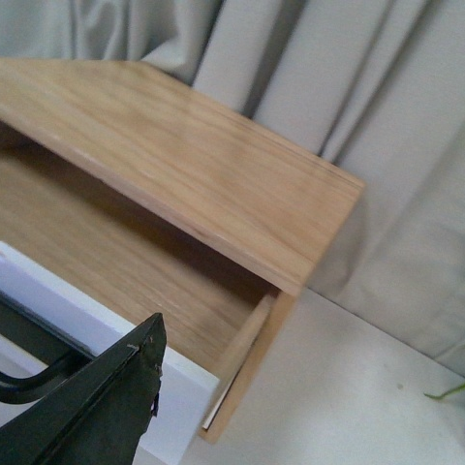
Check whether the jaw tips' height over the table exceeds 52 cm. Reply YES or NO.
NO

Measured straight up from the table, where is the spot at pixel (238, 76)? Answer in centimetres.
about 25.5 cm

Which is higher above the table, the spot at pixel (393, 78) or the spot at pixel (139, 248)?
the spot at pixel (393, 78)

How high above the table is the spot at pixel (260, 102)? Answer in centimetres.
about 23.4 cm

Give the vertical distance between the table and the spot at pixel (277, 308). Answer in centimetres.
about 18.4 cm

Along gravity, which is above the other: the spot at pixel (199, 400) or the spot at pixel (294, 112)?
the spot at pixel (294, 112)

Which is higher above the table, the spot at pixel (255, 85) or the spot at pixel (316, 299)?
the spot at pixel (255, 85)

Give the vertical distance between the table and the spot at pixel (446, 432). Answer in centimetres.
about 0.0 cm

